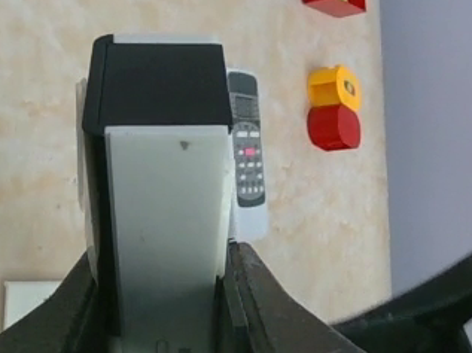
With a dark bar growing down from the image's top, would the remote control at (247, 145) stay uncovered longer than the red-and-yellow block at (331, 84)? Answer: Yes.
Were the photo printed and hung upside down on a wall, which of the remote control or the red-and-yellow block at (331, 84) would be seen nearer the ceiling? Answer: The remote control.
In the camera's image, would moving the red-and-yellow block at (331, 84) straight to the left head it toward the remote control? Answer: Yes.
Which side edge of the frame is the red-and-yellow block at (331, 84) farthest from: left or right? Answer: Left.
